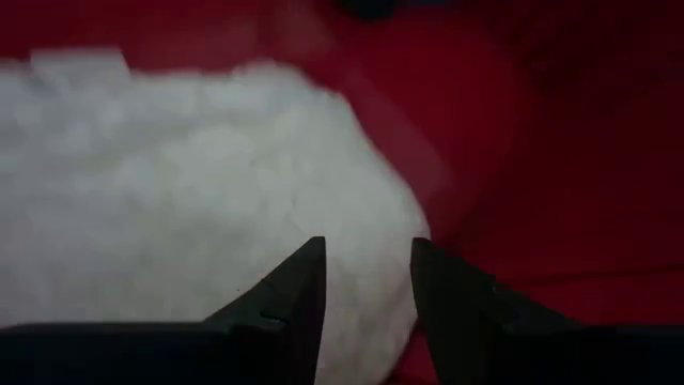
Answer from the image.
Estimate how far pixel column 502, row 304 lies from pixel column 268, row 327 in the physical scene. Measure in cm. Close to 4.3cm.
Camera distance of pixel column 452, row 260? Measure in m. I'd estimate 0.088m.
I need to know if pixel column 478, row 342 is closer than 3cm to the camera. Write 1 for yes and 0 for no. 0
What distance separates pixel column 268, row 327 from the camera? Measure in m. I'd say 0.056m.
